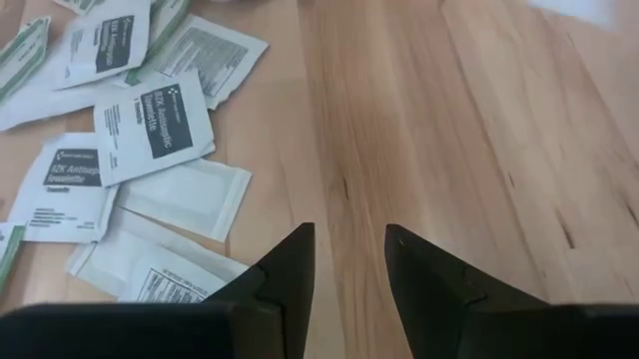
Image-frame vertical shift to point the gripper at the printed white packet near 105,40: up
L/R offset from the jaws to the plain white packet near 190,195: left: 0.07m
the square white packet near 63,205 L/R of the gripper: left
the printed white packet near 105,40 left/right of gripper: left
the printed white packet near 105,40 depth from viewpoint: 0.18m
